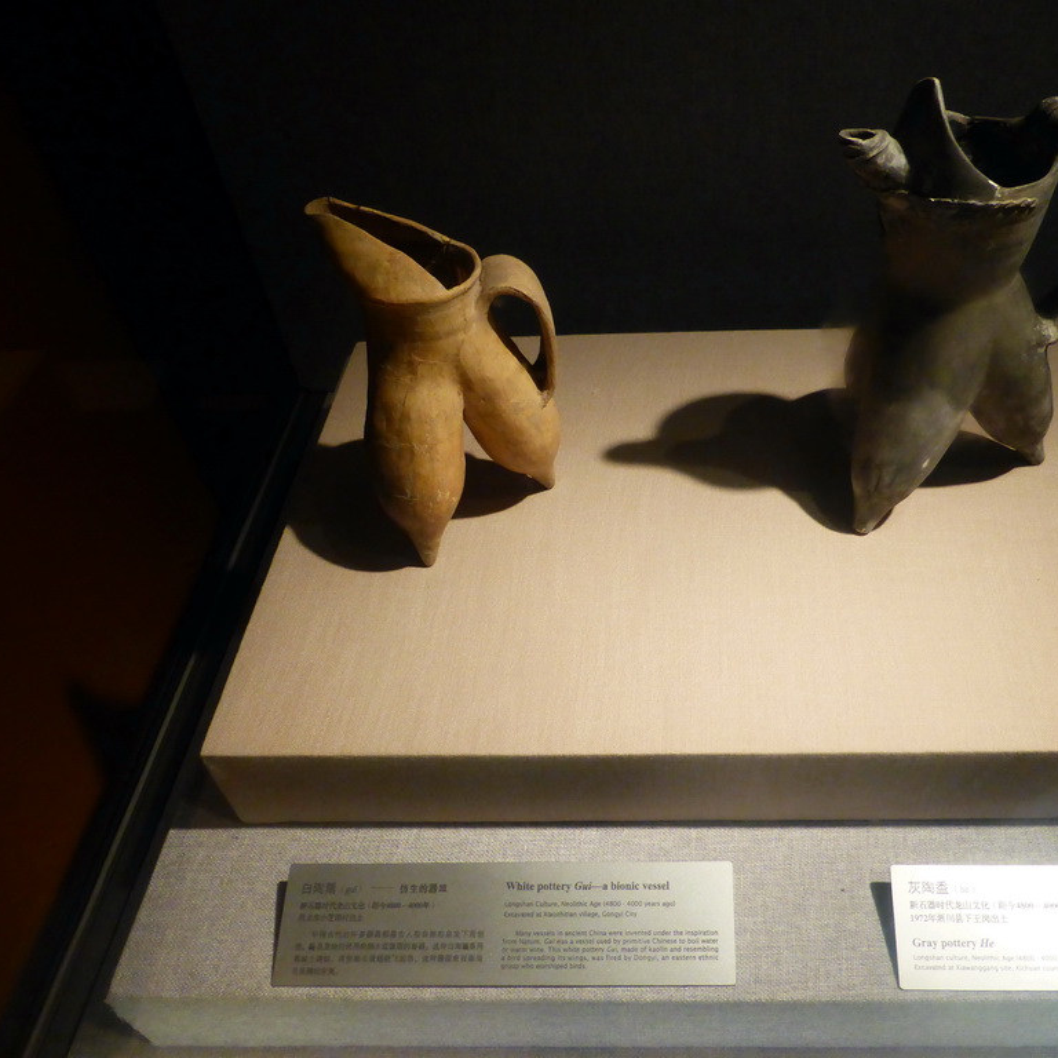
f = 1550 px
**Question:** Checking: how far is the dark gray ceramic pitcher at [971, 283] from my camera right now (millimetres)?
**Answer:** about 760 millimetres

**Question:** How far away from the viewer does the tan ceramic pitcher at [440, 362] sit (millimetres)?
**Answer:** about 787 millimetres

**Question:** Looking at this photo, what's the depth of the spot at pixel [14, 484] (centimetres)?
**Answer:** about 81.0 centimetres

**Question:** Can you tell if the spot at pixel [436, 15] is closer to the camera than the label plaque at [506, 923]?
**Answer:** no

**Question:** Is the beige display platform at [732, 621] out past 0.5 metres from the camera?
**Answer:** yes

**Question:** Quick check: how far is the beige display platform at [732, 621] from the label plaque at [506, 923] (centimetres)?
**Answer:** about 19.4 centimetres

